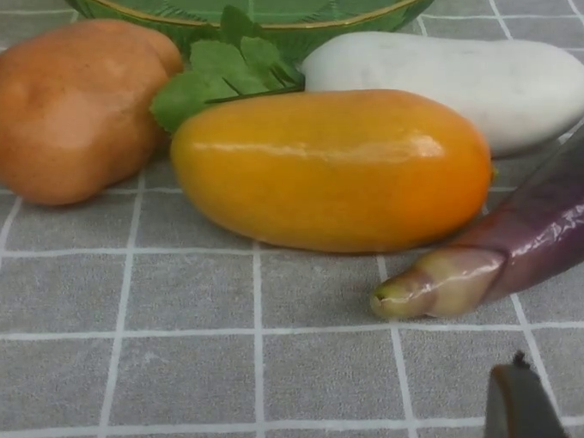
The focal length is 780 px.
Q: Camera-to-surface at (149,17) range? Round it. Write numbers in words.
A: thirty-six centimetres
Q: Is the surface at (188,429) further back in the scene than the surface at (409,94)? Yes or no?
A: no
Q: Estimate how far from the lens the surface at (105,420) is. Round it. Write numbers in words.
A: twenty-four centimetres
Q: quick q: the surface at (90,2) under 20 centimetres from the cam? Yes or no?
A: no
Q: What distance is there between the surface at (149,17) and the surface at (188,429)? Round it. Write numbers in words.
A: twenty centimetres
